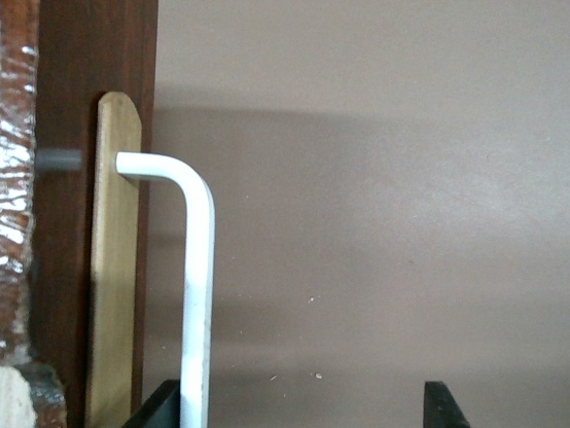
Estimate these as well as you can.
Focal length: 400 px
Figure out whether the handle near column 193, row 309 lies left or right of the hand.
left

